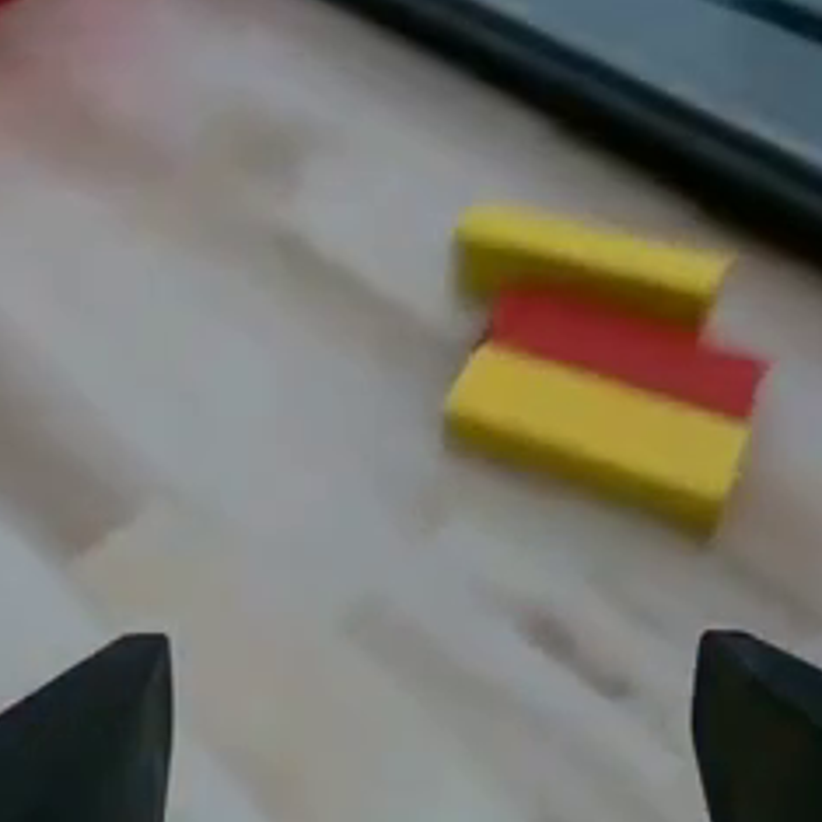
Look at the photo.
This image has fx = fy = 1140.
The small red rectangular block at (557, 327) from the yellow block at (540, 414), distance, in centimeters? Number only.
3.4
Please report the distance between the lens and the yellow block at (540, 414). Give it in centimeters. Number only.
29.9
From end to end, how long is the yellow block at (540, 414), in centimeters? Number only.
7.5
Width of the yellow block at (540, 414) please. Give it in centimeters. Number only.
2.9
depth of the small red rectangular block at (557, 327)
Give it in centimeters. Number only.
31.8
